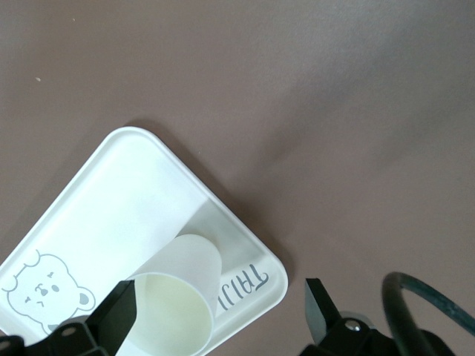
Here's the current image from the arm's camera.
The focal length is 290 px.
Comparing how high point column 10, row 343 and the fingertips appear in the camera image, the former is lower.
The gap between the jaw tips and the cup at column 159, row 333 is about 9.9 cm.
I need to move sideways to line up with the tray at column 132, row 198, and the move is 8.8 cm to the left.
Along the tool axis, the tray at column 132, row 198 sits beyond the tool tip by 11.0 cm.
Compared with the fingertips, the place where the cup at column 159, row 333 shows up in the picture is lower.
